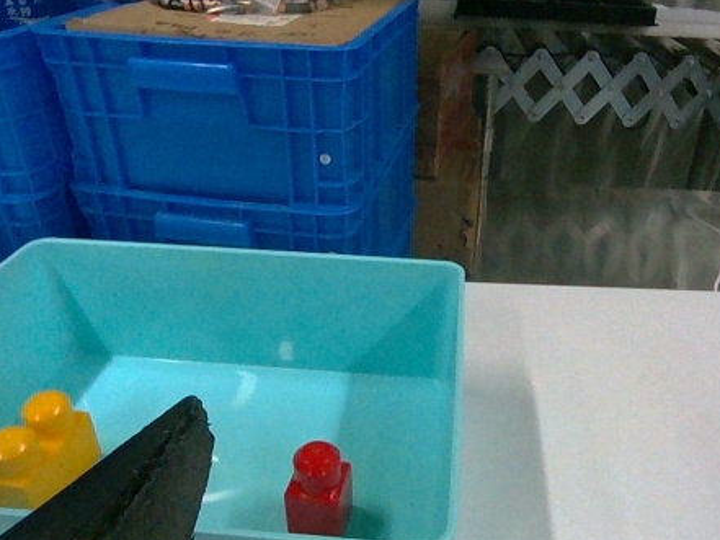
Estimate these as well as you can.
(1) depth from camera for the point at <418, 240>
Use cm. No need to be exact. Tell me briefly.
Solution: It's roughly 110 cm from the lens.
(2) depth from camera for the red block at <320, 486>
Use cm. No need to be exact. Tell me briefly.
Solution: It's roughly 35 cm from the lens.
(3) depth from camera for the point at <322, 139>
Use cm. No need to be exact. Tell me briefly.
Solution: It's roughly 63 cm from the lens.
(4) depth from camera for the point at <137, 535>
Use cm. No need to be exact. Tell me briefly.
Solution: It's roughly 8 cm from the lens.
(5) depth from camera for the point at <462, 56>
Use cm. No need to be exact. Tell me briefly.
Solution: It's roughly 112 cm from the lens.
(6) depth from camera for the point at <430, 74>
Use cm. No need to be exact. Tell me briefly.
Solution: It's roughly 99 cm from the lens.
(7) Measured from the camera, is the point at <338, 418> farther than the point at <244, 20>?
Solution: No
(8) Give the 3D distance separating the point at <418, 240> and the red block at <320, 486>. Use cm. No need to be exact. Tell me briefly.
Solution: Around 78 cm, point to point.
